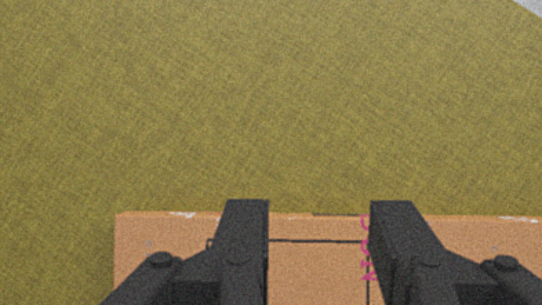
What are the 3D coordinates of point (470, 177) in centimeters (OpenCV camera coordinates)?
(11.1, 1.4, 33.0)

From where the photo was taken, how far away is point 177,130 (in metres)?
0.337

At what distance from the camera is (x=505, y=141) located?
0.329 m

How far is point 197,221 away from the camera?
310 mm

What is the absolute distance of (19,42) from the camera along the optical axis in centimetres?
34.1

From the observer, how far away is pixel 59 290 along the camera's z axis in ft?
1.113

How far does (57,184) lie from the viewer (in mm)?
340

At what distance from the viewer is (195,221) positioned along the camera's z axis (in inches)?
12.22

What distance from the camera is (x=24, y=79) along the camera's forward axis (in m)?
0.341

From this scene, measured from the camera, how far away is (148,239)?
0.311m
